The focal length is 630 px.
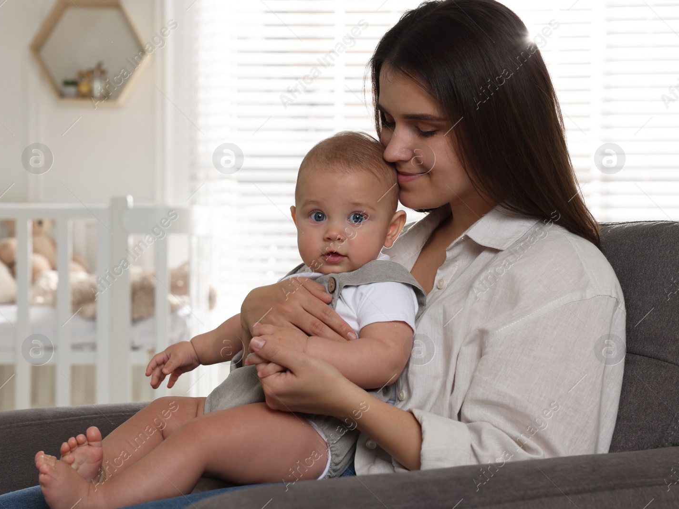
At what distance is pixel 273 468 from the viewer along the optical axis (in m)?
0.92

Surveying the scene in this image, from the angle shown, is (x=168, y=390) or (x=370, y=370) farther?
(x=168, y=390)

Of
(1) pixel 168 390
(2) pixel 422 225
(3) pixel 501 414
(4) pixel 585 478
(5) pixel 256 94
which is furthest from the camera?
(5) pixel 256 94

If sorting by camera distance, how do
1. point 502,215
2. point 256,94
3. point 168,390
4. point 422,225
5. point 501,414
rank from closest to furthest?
point 501,414
point 502,215
point 422,225
point 168,390
point 256,94

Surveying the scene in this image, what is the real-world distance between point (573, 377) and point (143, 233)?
1.82m

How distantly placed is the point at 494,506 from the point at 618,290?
42cm

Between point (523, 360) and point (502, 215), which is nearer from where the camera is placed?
point (523, 360)

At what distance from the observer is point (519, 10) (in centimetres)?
338

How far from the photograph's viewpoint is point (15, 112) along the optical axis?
3.69 metres

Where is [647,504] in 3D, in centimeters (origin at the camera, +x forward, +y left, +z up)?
(76, -37, -30)

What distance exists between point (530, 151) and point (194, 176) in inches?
114

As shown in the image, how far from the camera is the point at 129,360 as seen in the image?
240 centimetres

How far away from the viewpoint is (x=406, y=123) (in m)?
1.09

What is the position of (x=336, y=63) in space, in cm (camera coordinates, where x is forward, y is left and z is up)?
(341, 2, 103)

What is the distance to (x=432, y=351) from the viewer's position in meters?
1.04

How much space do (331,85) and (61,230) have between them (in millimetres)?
1673

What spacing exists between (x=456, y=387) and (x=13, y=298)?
265 centimetres

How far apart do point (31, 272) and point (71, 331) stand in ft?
2.70

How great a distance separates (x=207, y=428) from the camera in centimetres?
89

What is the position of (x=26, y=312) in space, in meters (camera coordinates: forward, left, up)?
(2.45, 1.23, -0.23)

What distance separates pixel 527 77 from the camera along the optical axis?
41.3 inches

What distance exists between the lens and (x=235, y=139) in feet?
11.5

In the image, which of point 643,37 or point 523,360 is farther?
point 643,37
